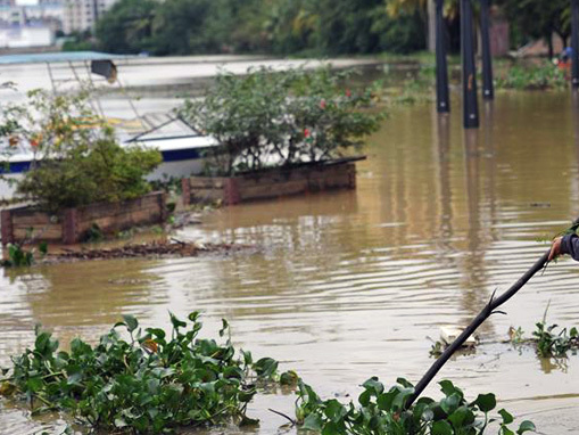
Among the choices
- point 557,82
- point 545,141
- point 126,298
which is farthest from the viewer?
point 557,82

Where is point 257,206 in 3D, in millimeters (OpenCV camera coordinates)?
(-447, -151, 19732)

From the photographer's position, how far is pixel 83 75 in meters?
30.1

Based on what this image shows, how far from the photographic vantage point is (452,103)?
140 ft

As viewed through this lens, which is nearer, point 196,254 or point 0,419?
point 0,419

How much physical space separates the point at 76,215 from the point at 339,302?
577cm

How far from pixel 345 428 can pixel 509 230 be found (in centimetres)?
857

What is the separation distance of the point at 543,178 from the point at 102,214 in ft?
23.3

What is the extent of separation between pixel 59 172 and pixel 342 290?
571 centimetres

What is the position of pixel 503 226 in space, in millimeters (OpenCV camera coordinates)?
(2437, 97, 16014)

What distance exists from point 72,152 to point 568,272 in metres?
7.08

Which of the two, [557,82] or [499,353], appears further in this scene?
[557,82]

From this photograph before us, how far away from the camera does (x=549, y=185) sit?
1990 centimetres

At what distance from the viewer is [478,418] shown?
7759 millimetres

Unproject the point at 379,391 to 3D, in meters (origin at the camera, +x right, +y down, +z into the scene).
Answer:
(0.48, 0.93, 7.53)

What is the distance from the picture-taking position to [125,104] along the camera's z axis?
48075mm

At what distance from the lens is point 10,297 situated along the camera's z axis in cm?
1318

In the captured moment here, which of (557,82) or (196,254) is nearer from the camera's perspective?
(196,254)

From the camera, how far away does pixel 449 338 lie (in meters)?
9.66

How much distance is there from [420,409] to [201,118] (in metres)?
13.5

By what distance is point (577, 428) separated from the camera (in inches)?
302

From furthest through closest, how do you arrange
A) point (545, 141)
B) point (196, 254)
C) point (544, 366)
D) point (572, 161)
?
point (545, 141), point (572, 161), point (196, 254), point (544, 366)

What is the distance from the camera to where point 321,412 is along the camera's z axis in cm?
766
